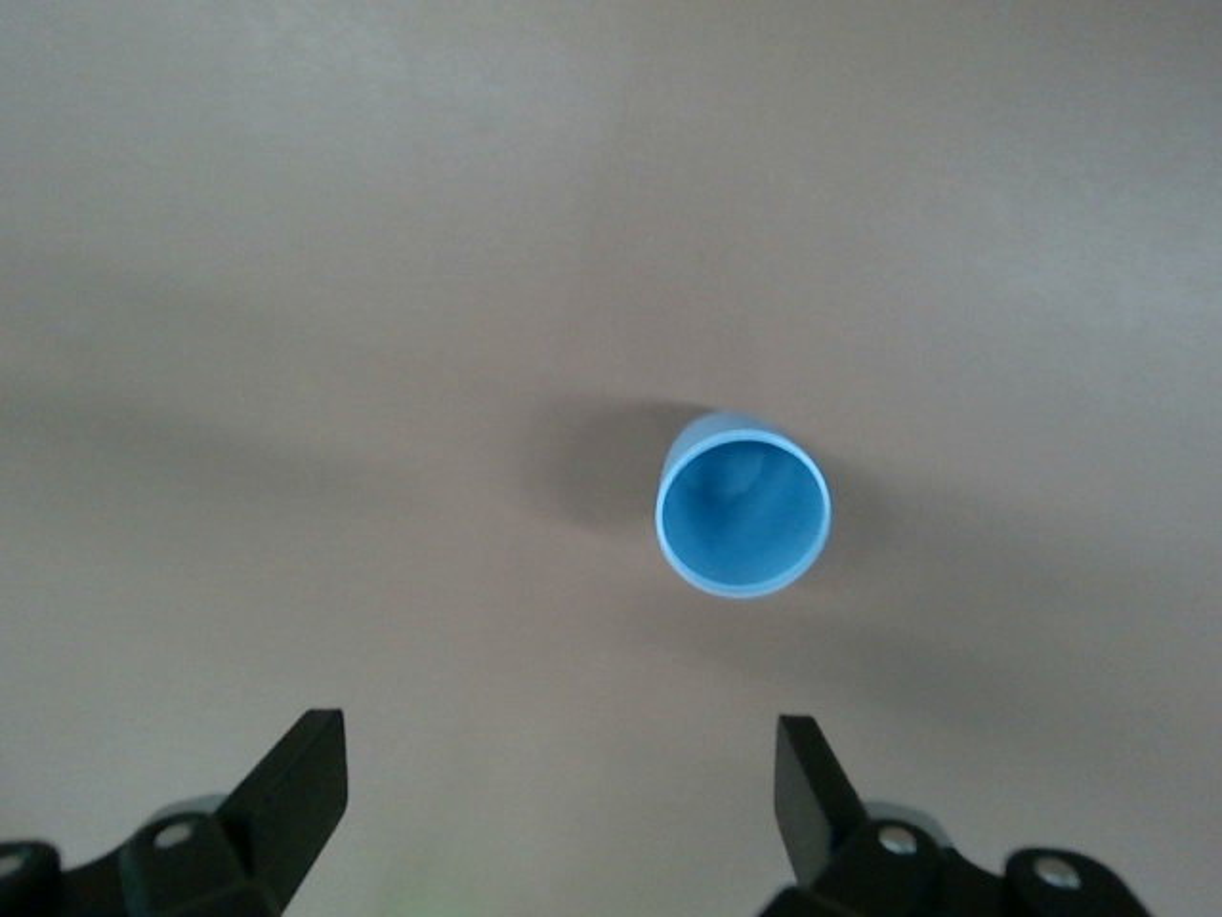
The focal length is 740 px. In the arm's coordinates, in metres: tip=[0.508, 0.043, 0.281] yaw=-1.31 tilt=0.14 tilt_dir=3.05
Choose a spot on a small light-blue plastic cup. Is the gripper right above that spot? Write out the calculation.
Small light-blue plastic cup: pixel (745, 501)
Going straight down, the gripper lands at: (614, 447)
Error right in the image ≈ 0.076 m
Error up in the image ≈ -0.031 m
Image right, in the arm's axes = (cos(yaw), sin(yaw)) = (cos(-1.31), sin(-1.31)) = (0.258, -0.966)
Image up, in the arm's axes = (-sin(yaw), cos(yaw)) = (0.966, 0.258)
Move = error right · image right + error up · image up = 0.076 · (0.258, -0.966) + (-0.031) · (0.966, 0.258) = (-0.010, -0.081) m
New position = tip + move = (0.508, 0.043) + (-0.010, -0.081) = (0.498, -0.038) m
Length of the move = √((-0.010)² + (-0.081)²) = 0.082 m
Lined up (within 0.02 m)? 0.082 ≥ 0.02, so no
